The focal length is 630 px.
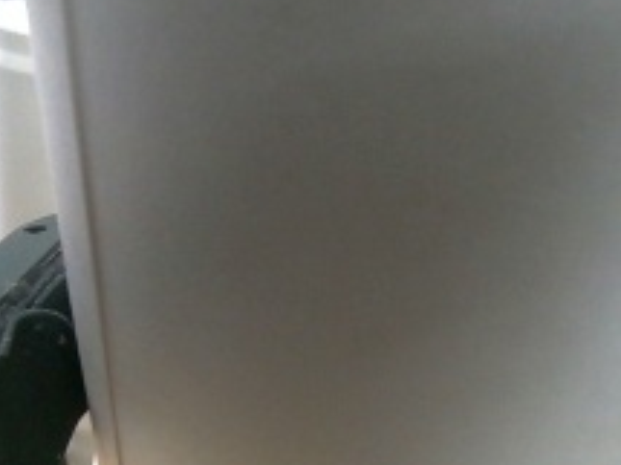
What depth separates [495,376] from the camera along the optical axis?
5.3cm

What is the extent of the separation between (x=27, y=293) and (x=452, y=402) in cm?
5.3

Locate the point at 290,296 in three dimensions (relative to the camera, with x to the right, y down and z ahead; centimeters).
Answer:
(-0.2, 0.5, 4.9)

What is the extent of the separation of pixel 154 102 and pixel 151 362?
0.083 ft

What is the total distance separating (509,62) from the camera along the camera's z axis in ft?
0.131

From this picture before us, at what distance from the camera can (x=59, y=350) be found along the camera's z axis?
80 mm

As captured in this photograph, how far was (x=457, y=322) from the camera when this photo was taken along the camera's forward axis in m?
0.049

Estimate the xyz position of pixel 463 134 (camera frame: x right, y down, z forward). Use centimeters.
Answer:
(1.0, -0.7, 4.2)

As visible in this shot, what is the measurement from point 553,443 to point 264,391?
2.8 centimetres

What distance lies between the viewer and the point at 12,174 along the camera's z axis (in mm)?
205

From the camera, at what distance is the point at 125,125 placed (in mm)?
47

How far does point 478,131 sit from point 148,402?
0.040 metres

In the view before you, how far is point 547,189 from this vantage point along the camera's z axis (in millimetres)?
44

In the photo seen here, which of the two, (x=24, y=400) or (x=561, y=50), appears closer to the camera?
(x=561, y=50)

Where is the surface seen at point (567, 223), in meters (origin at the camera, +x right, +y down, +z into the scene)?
(0.019, -0.001, 0.046)

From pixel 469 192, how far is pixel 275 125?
0.56 inches

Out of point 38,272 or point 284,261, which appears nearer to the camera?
point 284,261

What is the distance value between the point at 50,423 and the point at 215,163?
5.2 cm

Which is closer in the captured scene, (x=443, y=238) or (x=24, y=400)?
(x=443, y=238)

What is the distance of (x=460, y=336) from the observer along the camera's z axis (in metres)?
0.050

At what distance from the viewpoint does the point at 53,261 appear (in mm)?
84
